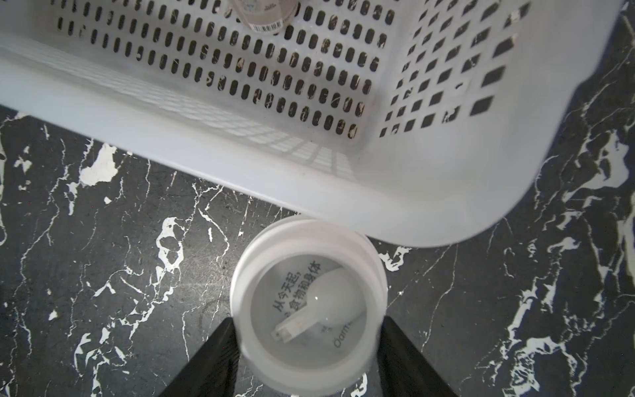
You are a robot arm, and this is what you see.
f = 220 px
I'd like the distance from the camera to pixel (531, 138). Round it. About 7cm.
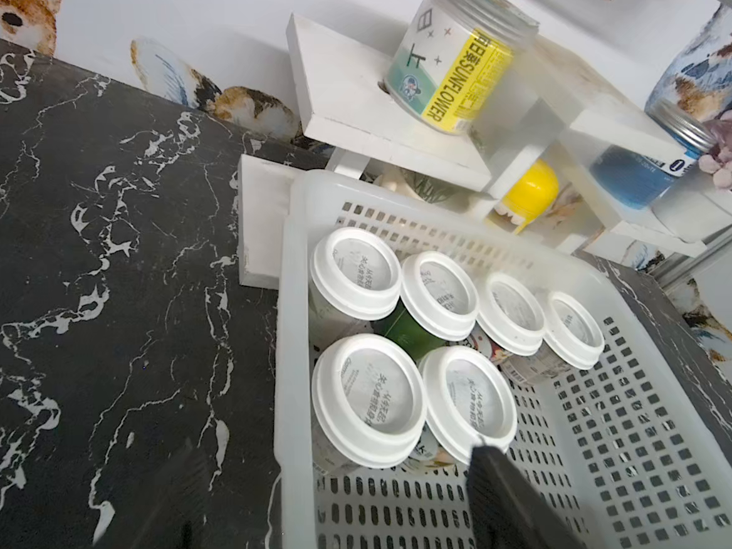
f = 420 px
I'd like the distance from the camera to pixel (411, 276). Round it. About 33cm.
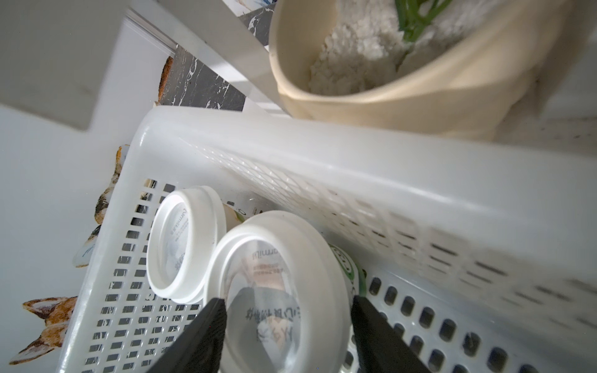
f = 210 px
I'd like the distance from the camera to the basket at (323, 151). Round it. About 6cm.
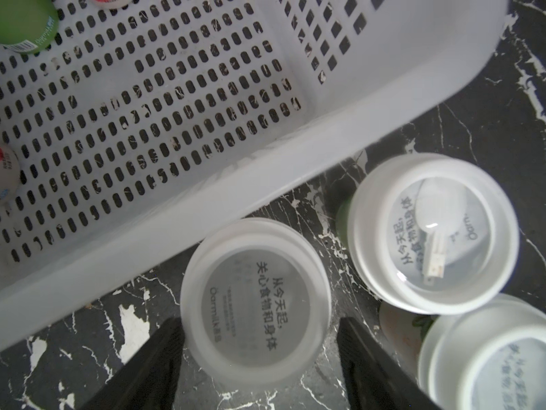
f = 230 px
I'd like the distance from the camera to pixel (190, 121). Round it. About 17cm.
